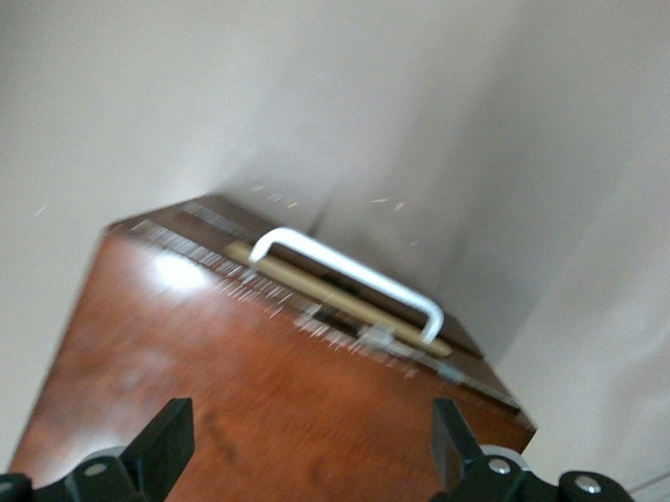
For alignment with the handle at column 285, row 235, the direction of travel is left.
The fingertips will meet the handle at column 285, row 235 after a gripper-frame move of 31 mm to the left, 64 mm up and 158 mm forward.
